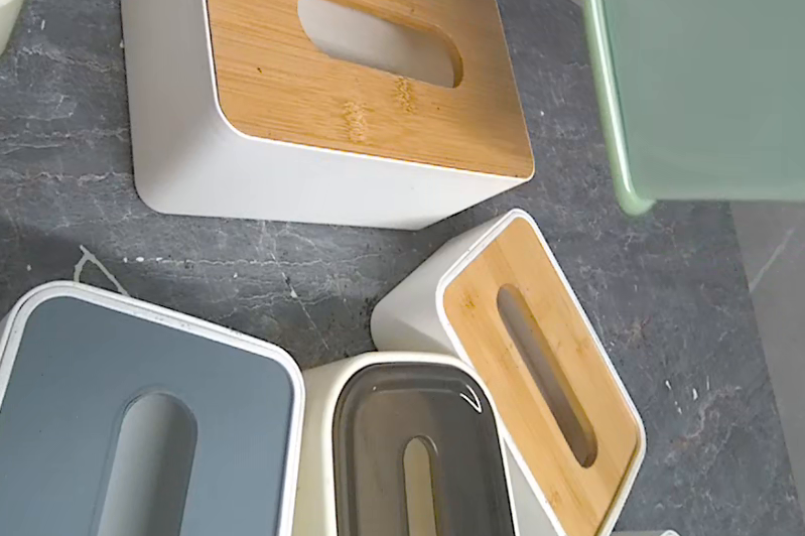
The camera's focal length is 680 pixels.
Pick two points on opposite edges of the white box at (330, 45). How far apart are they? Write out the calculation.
Real size ≈ 21.9 cm
Endpoints: (124, 32), (509, 58)
Size in pixels = √((509 − 124)² + (58 − 32)²) = 386 px
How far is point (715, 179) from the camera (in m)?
0.267
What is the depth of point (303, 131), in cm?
30.1
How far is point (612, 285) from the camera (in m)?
0.602
